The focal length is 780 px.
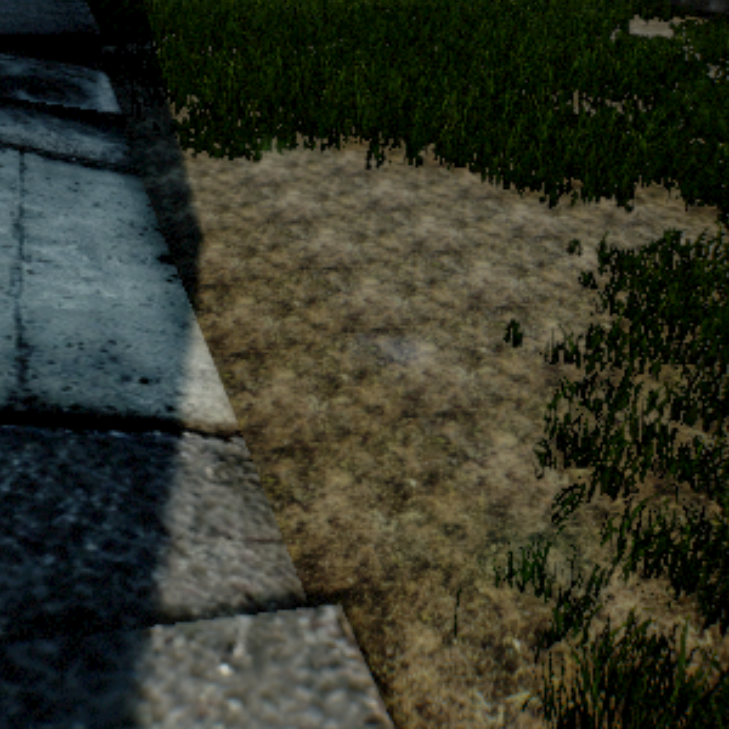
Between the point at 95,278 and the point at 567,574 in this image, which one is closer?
the point at 567,574

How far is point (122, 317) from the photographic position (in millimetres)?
5182

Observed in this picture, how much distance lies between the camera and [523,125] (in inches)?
356

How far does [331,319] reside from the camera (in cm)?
559

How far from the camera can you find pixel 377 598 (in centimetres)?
364

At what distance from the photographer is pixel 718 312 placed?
5411mm

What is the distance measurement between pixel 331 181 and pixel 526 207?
1997 millimetres

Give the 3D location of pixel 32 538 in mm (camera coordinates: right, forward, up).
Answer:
(-1393, 3352, -696)

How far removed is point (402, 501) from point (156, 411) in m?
1.44

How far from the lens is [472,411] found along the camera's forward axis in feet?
15.7

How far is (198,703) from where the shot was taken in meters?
2.84

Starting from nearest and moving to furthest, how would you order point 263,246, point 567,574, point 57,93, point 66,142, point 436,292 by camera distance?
point 567,574 → point 436,292 → point 263,246 → point 66,142 → point 57,93

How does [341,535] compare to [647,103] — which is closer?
[341,535]

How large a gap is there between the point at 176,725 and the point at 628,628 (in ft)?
5.80

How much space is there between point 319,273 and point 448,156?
9.78ft

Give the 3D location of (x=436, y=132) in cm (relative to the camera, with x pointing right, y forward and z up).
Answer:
(85, 908, 283)

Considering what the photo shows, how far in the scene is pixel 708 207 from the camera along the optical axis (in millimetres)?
7647

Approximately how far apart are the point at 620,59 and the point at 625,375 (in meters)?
8.66

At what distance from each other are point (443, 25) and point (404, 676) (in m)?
14.5

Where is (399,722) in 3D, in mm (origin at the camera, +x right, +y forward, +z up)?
(119, 3189, -1301)

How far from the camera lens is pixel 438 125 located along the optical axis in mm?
9030

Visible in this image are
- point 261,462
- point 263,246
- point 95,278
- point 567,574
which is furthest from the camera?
point 263,246
